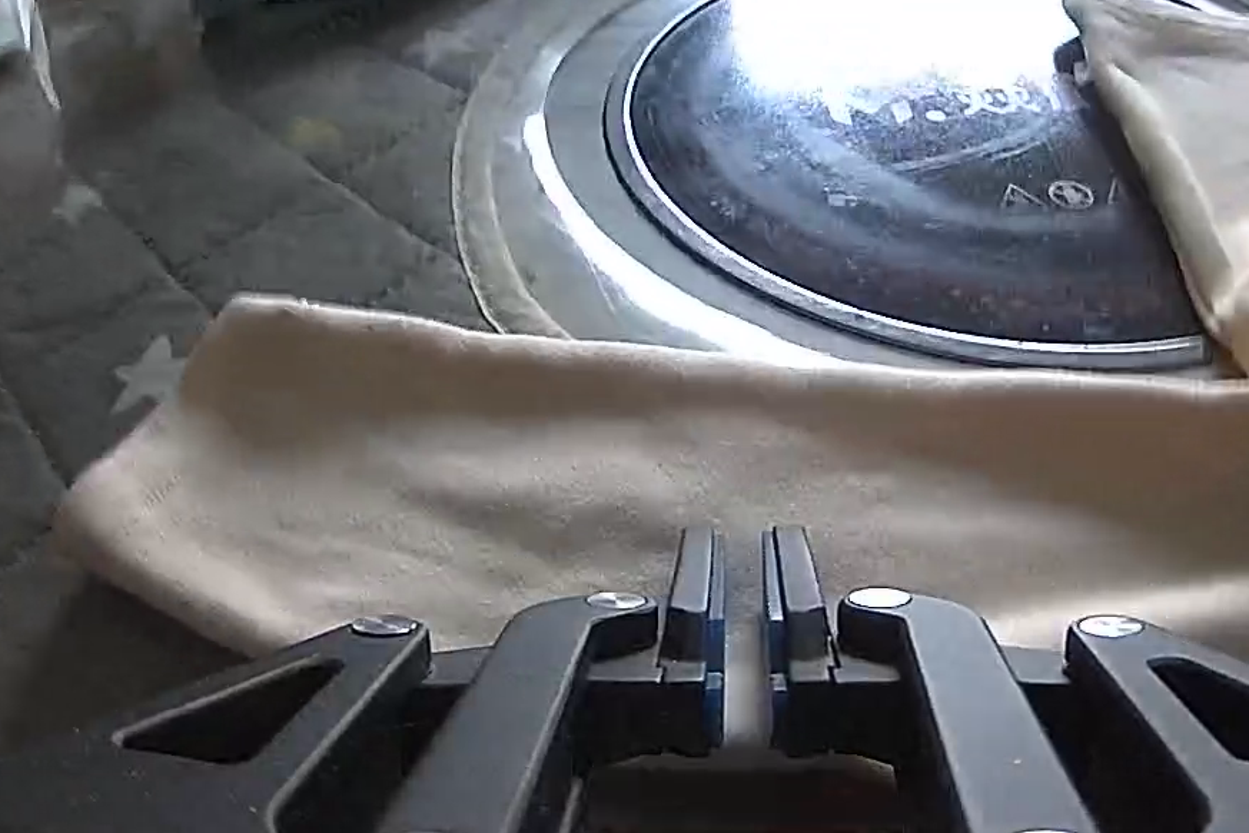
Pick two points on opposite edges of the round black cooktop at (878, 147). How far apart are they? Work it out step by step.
True size ≈ 14.9 cm
Edge pixels: (612, 135), (1132, 159)
Apparent size = √((1132 - 612)² + (159 - 135)²) = 521 px
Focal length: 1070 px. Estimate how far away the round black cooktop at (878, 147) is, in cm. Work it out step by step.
Distance from the camera = focal length · true size / apparent size = 1070 · 14.9 / 521 = 30.6 cm
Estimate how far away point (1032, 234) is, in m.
0.26
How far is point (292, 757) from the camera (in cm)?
6.9
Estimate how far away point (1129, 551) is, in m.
0.18
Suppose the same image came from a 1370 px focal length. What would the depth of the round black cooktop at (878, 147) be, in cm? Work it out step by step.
Distance from the camera = focal length · true size / apparent size = 1370 · 14.9 / 521 = 39.2 cm
